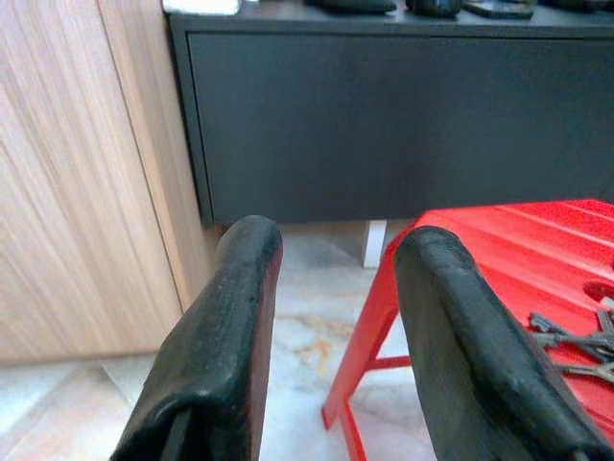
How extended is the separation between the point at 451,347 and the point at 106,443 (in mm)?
724

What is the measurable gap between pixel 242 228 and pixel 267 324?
0.03 meters

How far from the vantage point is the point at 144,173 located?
0.45m

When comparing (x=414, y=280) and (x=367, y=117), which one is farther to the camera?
(x=367, y=117)

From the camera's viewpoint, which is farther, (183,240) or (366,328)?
(183,240)

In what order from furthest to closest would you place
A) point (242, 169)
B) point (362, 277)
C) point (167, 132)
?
point (362, 277) > point (242, 169) > point (167, 132)

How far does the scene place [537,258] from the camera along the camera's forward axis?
334mm

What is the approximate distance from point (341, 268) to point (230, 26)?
593 mm

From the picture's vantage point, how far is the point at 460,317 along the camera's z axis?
6.5 cm

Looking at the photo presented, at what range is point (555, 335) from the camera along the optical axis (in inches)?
10.46

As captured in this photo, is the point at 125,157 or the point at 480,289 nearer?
the point at 480,289

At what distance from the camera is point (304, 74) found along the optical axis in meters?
0.56

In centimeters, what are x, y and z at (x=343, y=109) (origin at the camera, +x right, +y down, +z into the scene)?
(5.4, -17.9, 59.8)

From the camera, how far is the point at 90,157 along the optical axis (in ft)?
1.40

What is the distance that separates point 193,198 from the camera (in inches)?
24.74

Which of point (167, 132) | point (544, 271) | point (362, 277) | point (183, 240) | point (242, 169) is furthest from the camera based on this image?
point (362, 277)

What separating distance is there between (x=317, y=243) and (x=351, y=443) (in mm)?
546

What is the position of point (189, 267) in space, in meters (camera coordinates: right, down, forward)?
(-0.180, 0.061, 0.588)

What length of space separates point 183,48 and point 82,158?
0.20m

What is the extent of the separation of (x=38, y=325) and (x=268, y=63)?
514mm

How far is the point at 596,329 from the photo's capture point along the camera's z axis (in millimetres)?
275

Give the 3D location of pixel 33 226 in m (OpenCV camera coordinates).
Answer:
(-0.336, -0.001, 0.474)

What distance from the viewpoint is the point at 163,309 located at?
0.59 m
